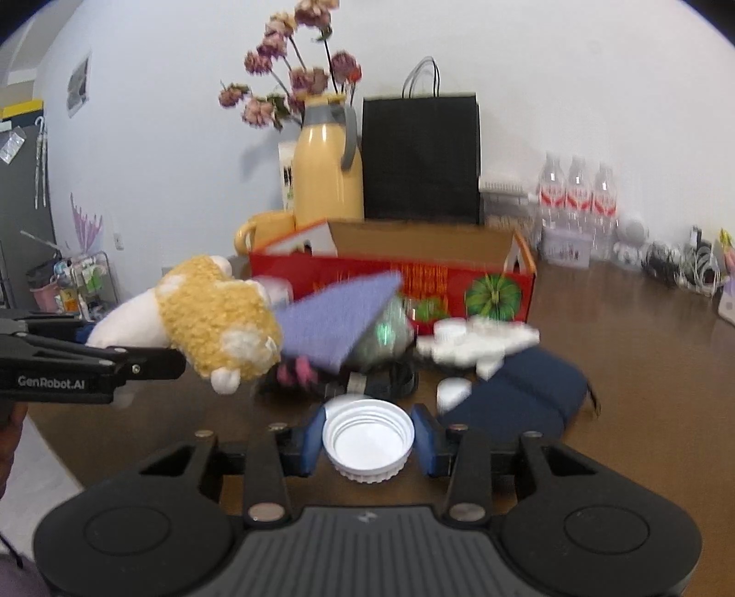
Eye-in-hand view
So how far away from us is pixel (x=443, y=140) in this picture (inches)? Close to 23.8 inches.
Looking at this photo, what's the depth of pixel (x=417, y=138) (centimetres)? About 62.8 centimetres.
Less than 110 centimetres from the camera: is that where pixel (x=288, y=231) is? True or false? true
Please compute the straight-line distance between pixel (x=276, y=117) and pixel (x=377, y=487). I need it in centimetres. Close to 76.7 centimetres.
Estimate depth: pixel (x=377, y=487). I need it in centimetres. About 18.5 centimetres.
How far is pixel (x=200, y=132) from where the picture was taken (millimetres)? I'd say 921 millimetres.
